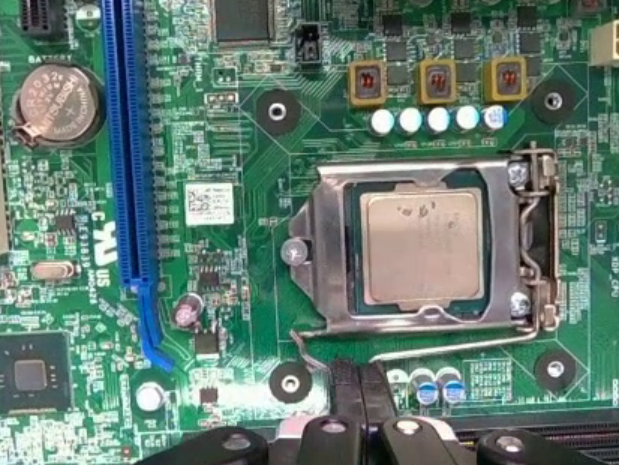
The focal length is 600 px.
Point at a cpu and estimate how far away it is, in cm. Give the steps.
Pixel: (421, 249)
Edges: (364, 249), (482, 244)
Span in the image = sqrt((482 - 364)**2 + (249 - 244)**2) = 118 px
Physical span ~ 3.2 cm
Distance from the camera = focal length * physical span / span in the image = 600 * 3.2 / 118 = 16.3 cm
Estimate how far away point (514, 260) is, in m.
0.161
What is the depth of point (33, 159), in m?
0.160
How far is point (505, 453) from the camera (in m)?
0.101
